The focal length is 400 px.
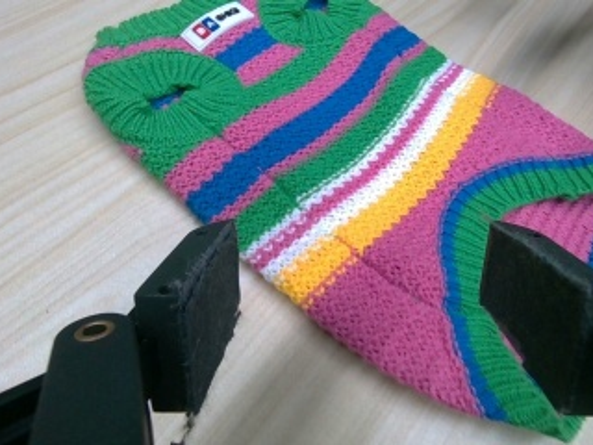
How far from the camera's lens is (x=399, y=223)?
167 millimetres

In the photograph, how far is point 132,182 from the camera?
0.573 feet

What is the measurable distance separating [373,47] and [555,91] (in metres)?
0.112

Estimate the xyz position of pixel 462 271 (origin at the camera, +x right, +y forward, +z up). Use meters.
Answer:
(0.067, 0.157, -0.020)

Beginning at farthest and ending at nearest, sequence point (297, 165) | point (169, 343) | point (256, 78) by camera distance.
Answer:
point (256, 78), point (297, 165), point (169, 343)

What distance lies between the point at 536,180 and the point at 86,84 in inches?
8.19

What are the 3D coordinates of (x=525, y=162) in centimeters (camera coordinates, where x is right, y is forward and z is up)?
(11.0, 18.4, 2.9)

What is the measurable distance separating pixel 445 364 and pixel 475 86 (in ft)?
0.485

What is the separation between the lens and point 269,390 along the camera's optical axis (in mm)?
141

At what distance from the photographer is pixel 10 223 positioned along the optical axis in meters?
0.162

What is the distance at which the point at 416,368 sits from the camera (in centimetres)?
13.6

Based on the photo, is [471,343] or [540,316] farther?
[471,343]

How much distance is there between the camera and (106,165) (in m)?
0.177

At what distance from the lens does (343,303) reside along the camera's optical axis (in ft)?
0.484

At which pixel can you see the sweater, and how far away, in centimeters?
(378,158), 18.3 centimeters

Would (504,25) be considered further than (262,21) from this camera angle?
Yes

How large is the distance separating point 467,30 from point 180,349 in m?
0.255

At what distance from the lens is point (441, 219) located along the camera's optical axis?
170 millimetres
